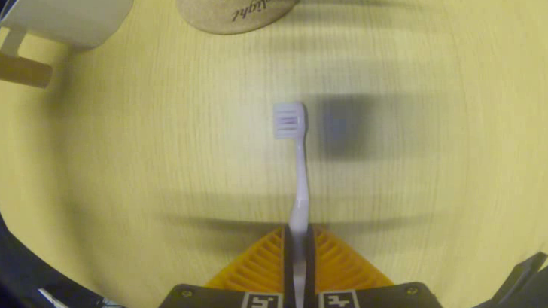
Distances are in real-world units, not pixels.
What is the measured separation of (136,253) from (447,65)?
33.4cm

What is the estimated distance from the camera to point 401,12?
0.14 m

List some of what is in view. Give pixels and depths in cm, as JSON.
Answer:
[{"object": "bench", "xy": [455, 77], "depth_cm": 14.7}]

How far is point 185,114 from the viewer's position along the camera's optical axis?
171mm

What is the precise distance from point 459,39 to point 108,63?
0.980 ft

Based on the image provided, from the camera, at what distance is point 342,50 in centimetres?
15.2

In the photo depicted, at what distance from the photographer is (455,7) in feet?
0.44

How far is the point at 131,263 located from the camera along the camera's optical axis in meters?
0.20

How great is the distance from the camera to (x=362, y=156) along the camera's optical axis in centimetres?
16.4

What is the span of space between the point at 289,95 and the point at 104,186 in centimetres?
18.7

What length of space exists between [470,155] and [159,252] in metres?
0.29

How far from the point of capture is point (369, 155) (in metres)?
0.16

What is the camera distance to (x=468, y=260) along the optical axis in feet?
0.55

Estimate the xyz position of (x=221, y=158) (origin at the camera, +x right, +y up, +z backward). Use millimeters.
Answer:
(-37, -3, -174)

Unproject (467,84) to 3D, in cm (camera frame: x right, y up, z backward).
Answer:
(15.3, 6.1, -14.5)
